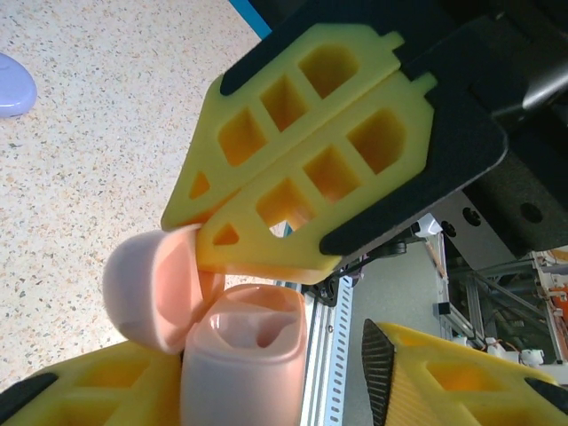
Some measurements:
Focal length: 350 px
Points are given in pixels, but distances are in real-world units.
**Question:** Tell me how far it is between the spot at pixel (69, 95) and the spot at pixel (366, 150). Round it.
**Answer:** 0.31 meters

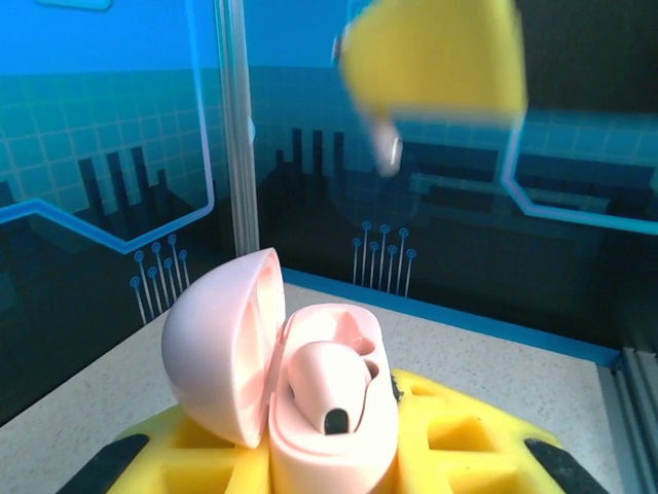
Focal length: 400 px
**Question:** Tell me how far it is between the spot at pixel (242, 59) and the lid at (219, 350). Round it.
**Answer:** 0.77 meters

